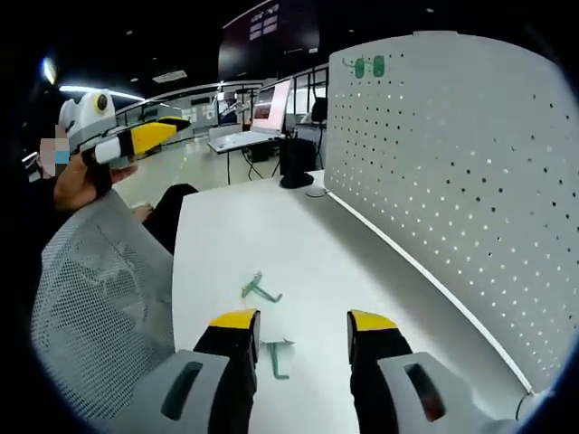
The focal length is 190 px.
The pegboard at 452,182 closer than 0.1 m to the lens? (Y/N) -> N
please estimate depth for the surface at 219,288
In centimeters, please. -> about 24 cm
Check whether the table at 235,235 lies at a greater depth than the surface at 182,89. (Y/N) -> N
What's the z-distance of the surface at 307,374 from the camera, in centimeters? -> about 15 cm
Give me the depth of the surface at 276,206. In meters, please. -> about 0.44 m
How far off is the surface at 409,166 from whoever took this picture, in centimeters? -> about 25 cm
